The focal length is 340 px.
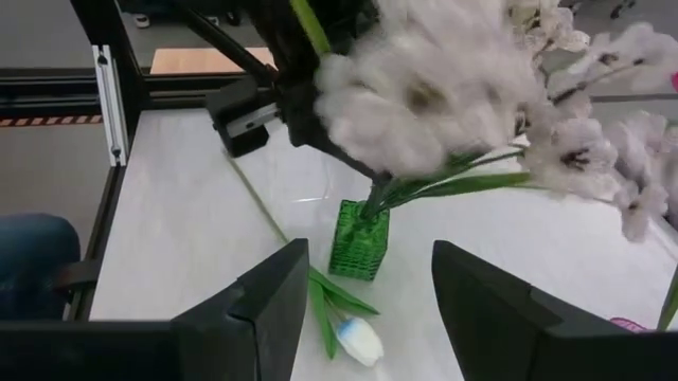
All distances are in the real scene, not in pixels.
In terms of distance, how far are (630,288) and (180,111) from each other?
640 millimetres

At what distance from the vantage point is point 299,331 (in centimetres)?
9.3

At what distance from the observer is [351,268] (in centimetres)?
35.7

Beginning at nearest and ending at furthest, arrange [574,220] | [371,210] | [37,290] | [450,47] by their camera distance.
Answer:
1. [450,47]
2. [371,210]
3. [574,220]
4. [37,290]

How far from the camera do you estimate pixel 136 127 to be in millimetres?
485

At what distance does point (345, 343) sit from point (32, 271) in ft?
1.783

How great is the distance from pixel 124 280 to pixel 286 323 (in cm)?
34.1

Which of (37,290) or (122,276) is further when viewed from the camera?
(37,290)

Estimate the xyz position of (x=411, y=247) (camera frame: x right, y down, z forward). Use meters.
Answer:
(0.084, 0.065, 0.405)

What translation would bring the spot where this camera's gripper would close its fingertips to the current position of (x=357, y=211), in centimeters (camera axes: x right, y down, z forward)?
(0.6, 0.0, 22.7)

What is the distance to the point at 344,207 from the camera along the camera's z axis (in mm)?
342

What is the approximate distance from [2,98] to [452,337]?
66.0cm

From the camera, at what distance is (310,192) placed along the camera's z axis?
0.442 metres

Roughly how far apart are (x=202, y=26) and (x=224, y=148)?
6.23 inches

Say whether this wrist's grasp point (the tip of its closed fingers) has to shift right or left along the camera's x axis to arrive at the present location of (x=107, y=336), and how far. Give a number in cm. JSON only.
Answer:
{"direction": "left", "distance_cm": 3.4}

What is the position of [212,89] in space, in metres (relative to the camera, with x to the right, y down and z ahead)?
(-0.207, -0.166, 0.550)

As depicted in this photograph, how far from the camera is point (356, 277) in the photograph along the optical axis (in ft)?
1.207

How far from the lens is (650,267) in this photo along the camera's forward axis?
421 millimetres

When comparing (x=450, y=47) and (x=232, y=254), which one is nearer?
(x=450, y=47)

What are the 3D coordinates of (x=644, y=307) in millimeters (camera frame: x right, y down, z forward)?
(345, 131, 385)

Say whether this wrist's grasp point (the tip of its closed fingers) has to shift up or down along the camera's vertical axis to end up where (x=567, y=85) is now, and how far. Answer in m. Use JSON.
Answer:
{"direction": "up", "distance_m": 0.070}

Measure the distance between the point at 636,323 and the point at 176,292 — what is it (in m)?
0.489

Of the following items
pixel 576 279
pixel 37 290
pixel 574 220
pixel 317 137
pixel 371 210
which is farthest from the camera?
pixel 37 290

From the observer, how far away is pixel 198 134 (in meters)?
0.487

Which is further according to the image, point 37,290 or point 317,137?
point 37,290

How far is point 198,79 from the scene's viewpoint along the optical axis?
0.544m

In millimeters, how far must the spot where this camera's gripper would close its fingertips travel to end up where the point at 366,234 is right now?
218
